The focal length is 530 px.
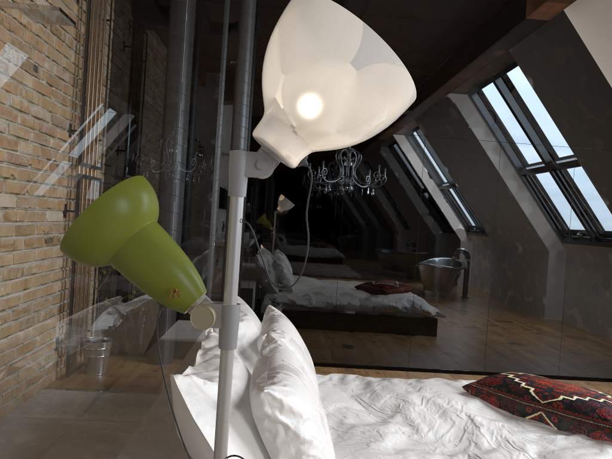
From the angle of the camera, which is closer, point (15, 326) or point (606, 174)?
point (15, 326)

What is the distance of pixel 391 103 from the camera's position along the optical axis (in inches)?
32.2

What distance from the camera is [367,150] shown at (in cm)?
449

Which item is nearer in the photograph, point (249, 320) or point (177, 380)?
point (177, 380)

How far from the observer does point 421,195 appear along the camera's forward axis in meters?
4.52

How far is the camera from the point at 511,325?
15.0ft

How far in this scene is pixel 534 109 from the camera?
4550mm

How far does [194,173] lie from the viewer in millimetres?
2569

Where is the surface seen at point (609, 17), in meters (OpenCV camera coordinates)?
(2.37, -1.66, 4.14)

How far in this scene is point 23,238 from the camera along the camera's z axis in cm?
89

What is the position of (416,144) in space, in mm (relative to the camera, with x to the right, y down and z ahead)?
(943, -719, 4507)

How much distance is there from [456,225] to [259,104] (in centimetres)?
197

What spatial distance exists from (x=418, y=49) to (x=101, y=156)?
3.79 metres

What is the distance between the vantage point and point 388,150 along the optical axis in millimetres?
4495

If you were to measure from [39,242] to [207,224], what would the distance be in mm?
2215

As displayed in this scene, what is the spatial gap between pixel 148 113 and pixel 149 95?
2.1 inches

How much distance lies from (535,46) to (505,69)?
33 centimetres

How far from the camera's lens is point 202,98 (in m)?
2.67

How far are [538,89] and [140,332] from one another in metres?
4.09

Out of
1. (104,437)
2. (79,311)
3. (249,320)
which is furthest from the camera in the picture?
(249,320)

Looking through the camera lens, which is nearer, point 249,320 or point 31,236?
point 31,236

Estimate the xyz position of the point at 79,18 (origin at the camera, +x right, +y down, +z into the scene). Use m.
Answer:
(-0.45, -0.42, 1.06)

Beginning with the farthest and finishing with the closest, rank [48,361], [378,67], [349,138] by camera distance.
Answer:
[48,361], [349,138], [378,67]
